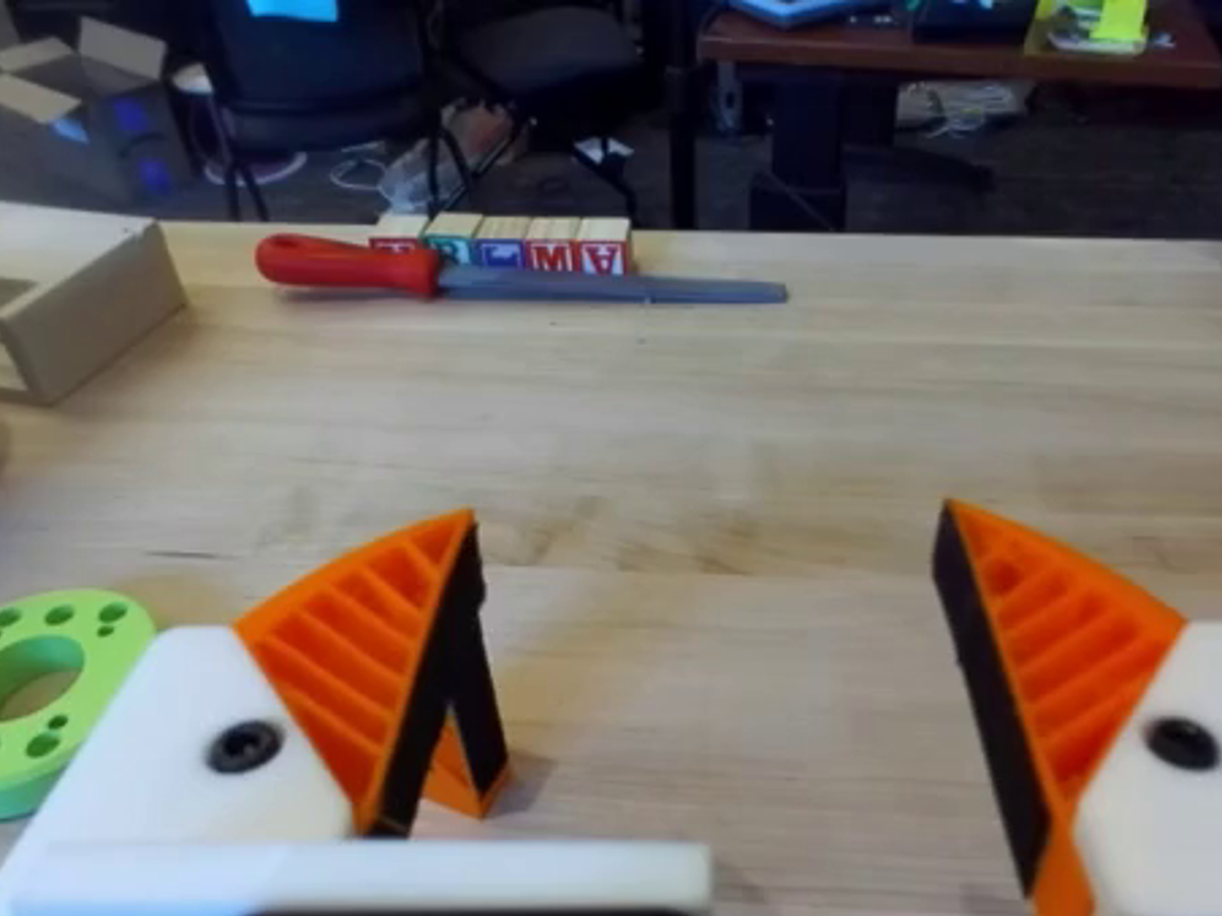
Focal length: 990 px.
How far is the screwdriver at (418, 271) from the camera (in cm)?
56.7
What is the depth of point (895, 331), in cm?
54.8
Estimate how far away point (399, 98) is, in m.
2.11
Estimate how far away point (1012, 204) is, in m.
2.68
